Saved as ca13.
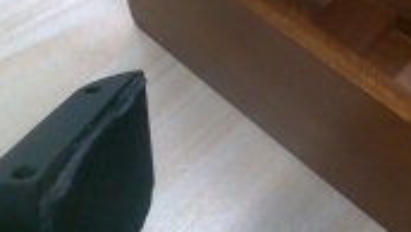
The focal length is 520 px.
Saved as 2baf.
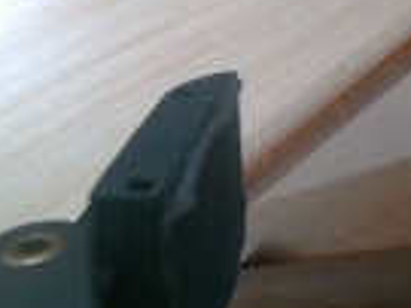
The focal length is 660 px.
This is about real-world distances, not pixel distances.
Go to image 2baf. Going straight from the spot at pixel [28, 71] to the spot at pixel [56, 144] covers 5 centimetres.
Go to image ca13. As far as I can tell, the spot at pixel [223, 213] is 15 centimetres from the camera.
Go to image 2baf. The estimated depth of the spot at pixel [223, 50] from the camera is 33 centimetres.
